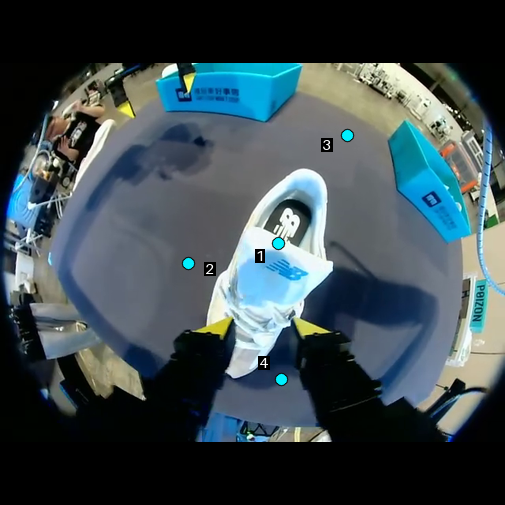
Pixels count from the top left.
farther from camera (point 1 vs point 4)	Point 4.
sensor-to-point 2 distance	250 mm.
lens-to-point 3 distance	350 mm.
